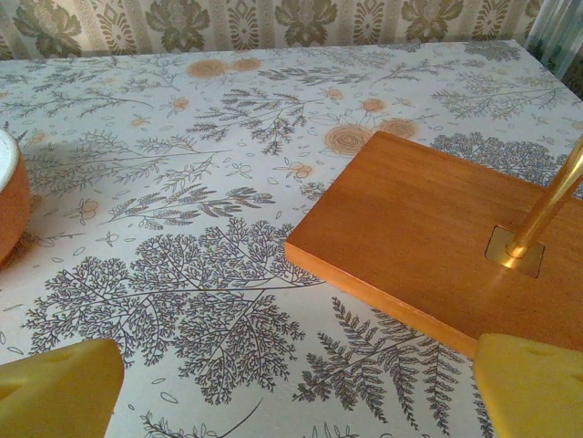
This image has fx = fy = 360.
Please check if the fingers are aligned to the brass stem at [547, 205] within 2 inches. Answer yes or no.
No.

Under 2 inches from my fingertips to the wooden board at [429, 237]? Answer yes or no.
No.

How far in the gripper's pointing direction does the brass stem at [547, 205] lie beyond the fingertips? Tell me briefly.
Close to 3.0 inches.

